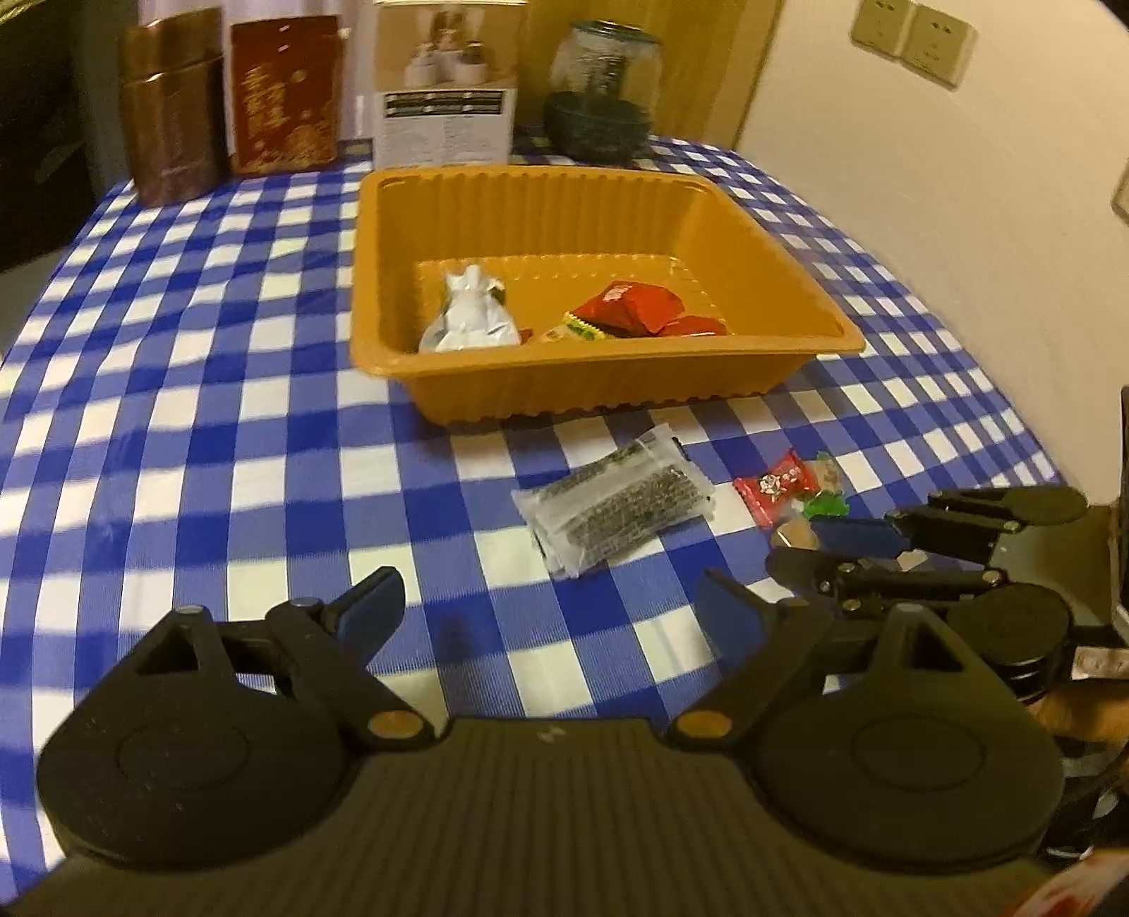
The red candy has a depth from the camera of 25.1 cm.
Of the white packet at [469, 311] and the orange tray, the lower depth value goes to the orange tray.
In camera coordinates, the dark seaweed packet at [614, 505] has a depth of 22.3 cm.
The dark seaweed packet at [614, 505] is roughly 4.2 cm across.
